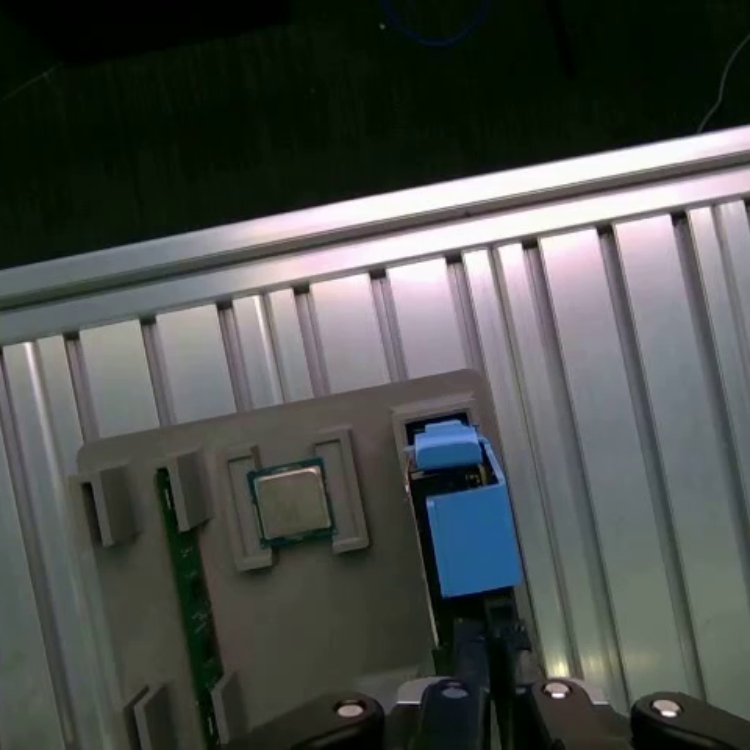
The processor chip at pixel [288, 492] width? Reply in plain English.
Something like 1.4 inches.
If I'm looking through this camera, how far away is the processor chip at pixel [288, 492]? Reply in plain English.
Roughly 11.5 inches from the viewpoint.
